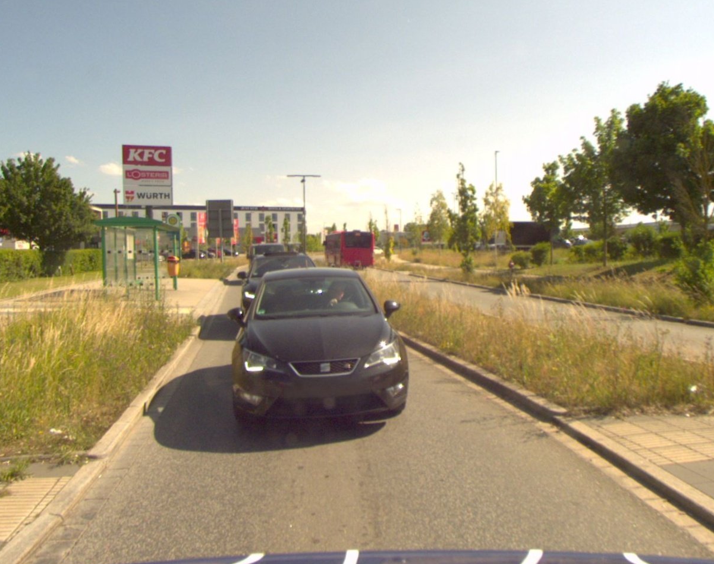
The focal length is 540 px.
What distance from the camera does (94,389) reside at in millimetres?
5772

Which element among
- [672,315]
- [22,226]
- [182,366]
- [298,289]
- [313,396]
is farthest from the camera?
[22,226]

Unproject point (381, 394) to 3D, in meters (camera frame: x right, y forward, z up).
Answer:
(0.21, 4.64, -0.97)

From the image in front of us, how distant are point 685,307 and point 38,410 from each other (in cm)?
1388

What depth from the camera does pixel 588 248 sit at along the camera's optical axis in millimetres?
34021

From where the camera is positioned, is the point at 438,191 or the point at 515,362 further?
the point at 438,191

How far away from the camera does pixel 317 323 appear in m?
6.54

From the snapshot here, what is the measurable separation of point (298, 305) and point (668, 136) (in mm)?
19998

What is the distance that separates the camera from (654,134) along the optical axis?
22.8 metres

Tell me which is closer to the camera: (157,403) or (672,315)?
(157,403)

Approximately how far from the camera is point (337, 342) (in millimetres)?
5068

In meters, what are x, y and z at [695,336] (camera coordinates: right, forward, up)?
(7.10, 11.40, -1.14)

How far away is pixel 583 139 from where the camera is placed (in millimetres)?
27969

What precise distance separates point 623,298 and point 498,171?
42.3 metres

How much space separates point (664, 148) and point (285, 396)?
22.1m

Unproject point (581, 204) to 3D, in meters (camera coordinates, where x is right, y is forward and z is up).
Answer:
(11.82, 28.59, 4.08)

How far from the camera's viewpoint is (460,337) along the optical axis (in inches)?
310

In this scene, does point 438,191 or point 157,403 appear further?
point 438,191

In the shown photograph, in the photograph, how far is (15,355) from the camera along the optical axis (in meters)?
7.18

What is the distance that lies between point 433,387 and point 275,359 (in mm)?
2805

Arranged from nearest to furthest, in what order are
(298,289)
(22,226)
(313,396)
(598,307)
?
1. (313,396)
2. (298,289)
3. (598,307)
4. (22,226)

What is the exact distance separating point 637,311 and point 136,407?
1317cm

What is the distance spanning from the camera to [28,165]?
27172 mm
